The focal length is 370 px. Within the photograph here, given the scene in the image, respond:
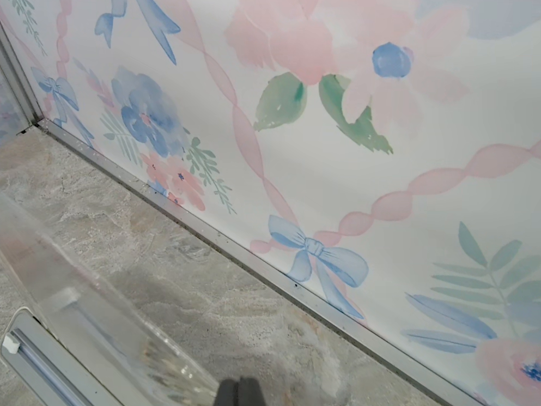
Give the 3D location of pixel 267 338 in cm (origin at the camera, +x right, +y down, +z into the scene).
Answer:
(-0.6, 16.5, 48.7)

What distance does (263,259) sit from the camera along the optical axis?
57.7 centimetres

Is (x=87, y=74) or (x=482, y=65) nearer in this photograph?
(x=482, y=65)

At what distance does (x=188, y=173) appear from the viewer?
56.3 cm

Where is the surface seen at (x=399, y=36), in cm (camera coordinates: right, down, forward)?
(9.5, -11.7, 27.7)

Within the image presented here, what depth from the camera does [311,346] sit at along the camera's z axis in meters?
0.484

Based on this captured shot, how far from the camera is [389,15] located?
273 millimetres

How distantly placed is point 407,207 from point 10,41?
0.750m

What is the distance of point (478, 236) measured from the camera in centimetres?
34.1

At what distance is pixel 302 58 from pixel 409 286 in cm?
26.5

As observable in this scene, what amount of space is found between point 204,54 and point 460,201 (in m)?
0.292

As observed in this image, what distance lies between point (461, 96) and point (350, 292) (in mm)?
293

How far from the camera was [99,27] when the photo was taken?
478 mm

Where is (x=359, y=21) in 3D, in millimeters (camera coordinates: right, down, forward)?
(68, -133, 287)

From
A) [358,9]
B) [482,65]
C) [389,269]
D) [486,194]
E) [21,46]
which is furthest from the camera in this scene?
[21,46]

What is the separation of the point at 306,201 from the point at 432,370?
261 millimetres

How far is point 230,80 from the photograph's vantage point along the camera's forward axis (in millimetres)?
401

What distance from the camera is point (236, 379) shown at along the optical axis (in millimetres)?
455

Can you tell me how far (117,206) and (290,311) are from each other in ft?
1.089

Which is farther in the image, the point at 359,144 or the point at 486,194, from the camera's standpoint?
the point at 359,144

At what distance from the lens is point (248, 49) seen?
14.25 inches

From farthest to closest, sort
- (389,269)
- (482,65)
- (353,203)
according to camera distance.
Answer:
(389,269) → (353,203) → (482,65)
